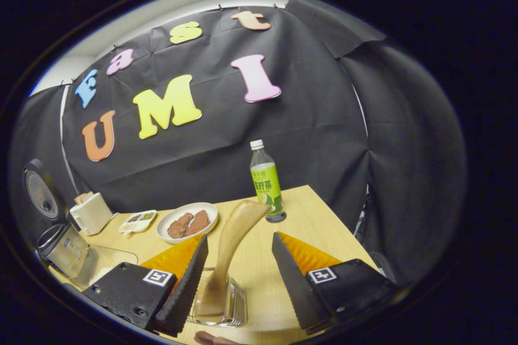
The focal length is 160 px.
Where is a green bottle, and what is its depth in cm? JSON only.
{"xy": [264, 175], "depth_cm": 36.9}
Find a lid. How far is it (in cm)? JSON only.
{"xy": [256, 144], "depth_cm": 36.6}
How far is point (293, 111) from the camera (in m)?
0.60
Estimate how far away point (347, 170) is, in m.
0.63
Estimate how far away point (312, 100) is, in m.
0.56
